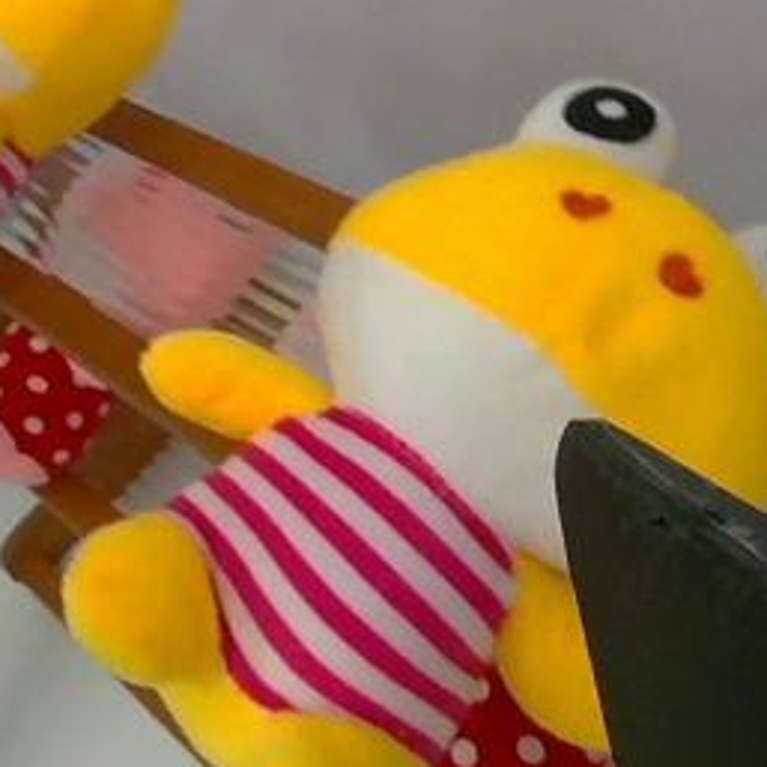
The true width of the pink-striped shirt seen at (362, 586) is 0.078 metres.
